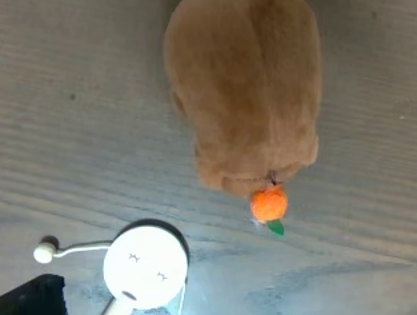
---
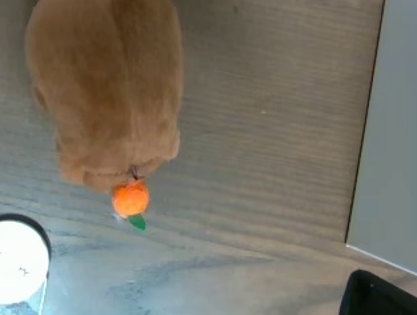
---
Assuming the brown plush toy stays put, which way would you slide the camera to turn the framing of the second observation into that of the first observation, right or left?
left

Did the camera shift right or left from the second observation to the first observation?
left

